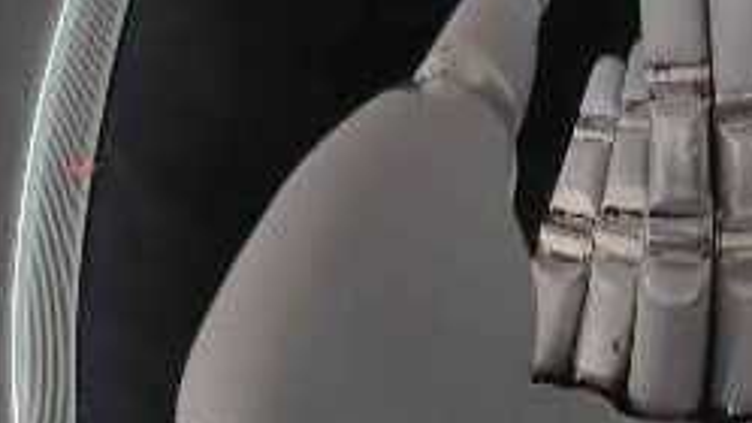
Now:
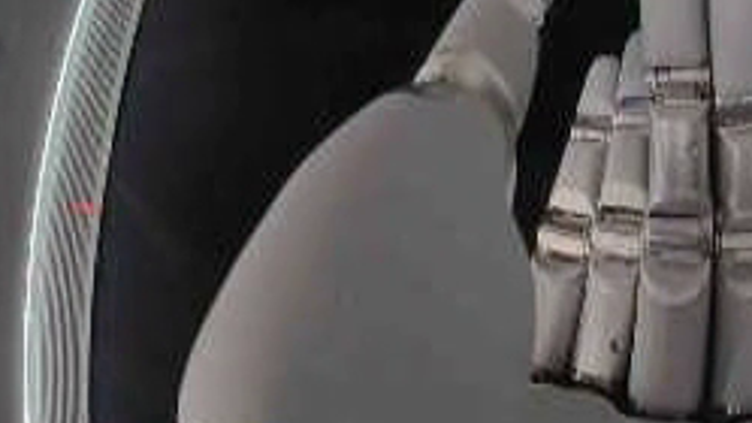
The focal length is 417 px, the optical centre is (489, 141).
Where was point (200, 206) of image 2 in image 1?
[192, 175]
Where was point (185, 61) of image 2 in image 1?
[180, 31]
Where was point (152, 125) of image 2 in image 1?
[145, 93]
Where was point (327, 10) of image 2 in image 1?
out of view
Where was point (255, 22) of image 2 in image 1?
out of view
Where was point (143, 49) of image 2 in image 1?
[137, 17]
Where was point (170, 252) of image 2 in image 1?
[161, 219]
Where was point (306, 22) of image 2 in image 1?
out of view
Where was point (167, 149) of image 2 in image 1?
[160, 117]
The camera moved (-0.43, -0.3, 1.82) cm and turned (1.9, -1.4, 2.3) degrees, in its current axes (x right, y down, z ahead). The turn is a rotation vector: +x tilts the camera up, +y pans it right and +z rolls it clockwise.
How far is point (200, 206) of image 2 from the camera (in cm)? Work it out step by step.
Same point in image 1: (192, 175)
Lens distortion: too large to triangulate
Depth by eye: about 77.3 cm
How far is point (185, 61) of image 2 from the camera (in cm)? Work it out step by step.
Same point in image 1: (180, 31)
Lens distortion: too large to triangulate
Depth by eye: about 95.6 cm
